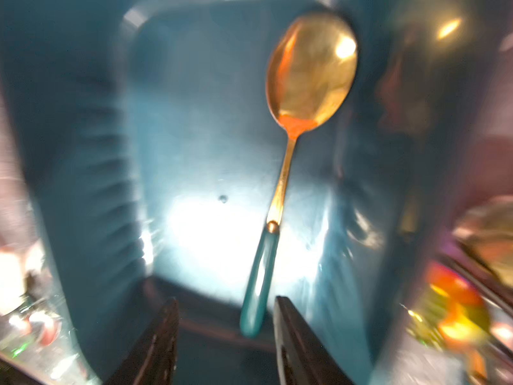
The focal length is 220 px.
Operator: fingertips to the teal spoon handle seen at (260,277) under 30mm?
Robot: Nope
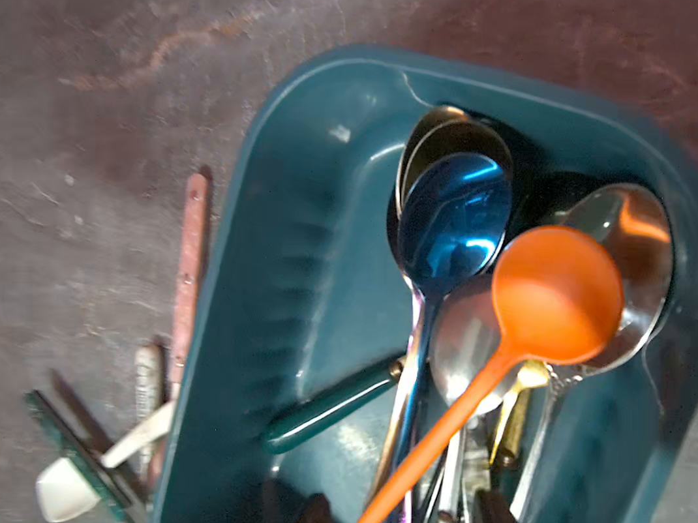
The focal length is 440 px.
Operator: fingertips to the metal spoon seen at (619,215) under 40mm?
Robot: Nope
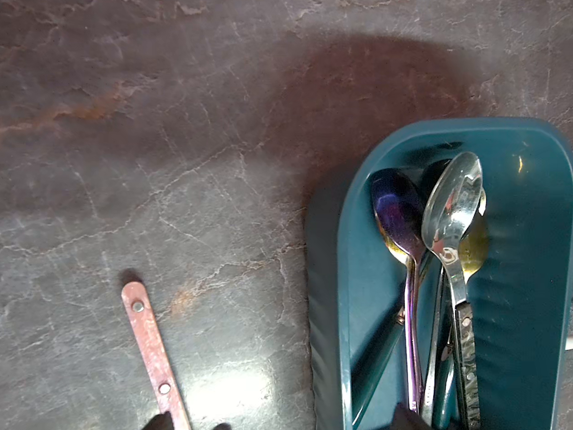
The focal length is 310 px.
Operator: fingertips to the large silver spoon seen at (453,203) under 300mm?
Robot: Yep
